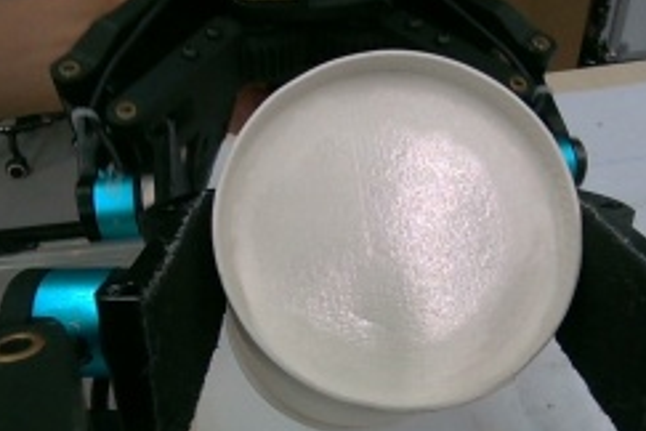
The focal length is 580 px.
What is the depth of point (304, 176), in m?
0.095
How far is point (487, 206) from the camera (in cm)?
9.6
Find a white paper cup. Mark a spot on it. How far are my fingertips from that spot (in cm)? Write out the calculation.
Where the fingertips would meet: pixel (383, 296), depth ≈ 11.2 cm
White paper cup: pixel (397, 211), depth ≈ 9.5 cm
Forward = object depth − fingertip depth = 9.5 − 11.2 = -1.7 cm
Right of the fingertips ≈ 0.1 cm
Down from the fingertips ≈ -1.5 cm
Straight-line distance = √(forward² + right² + down²) = √((-1.7)² + 0.1² + (-1.5)²) = 2.3 cm
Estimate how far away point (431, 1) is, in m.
0.168
